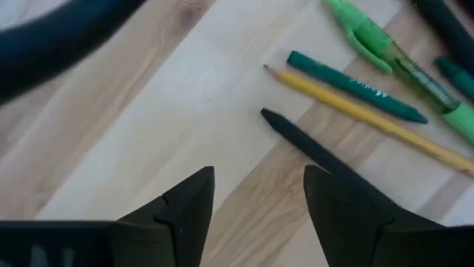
Quick one: lateral offset from the jaws to the yellow pencil at (364, 115)? Answer: right by 6.4 cm
To get the yellow pencil at (364, 115) straight ahead of the gripper, up or down in its camera view? Answer: up
How far ahead of the fingertips, along the gripper's axis, is the black pen at (311, 148)? Answer: 3.8 cm
What's the horizontal offset of the black pen at (311, 148) from the tool tip in this view? Answer: right by 3.4 cm
Still short of the yellow pencil at (364, 115) after the jaws advance 6 cm straight ahead? Yes or no? Answer: no
